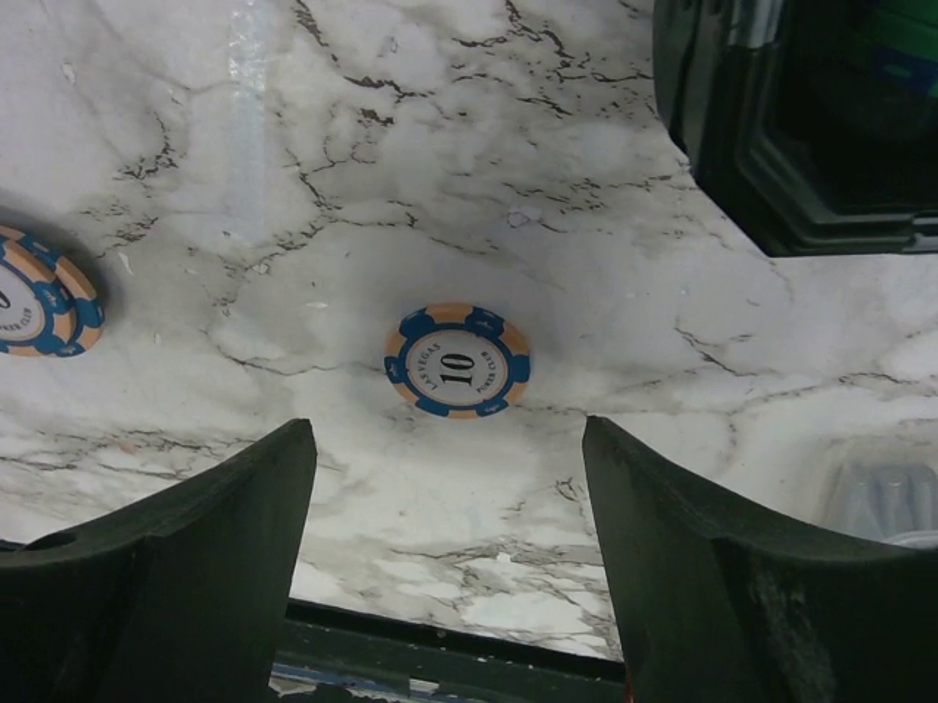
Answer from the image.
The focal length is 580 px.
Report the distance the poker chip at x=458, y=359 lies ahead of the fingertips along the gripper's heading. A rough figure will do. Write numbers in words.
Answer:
Twenty millimetres
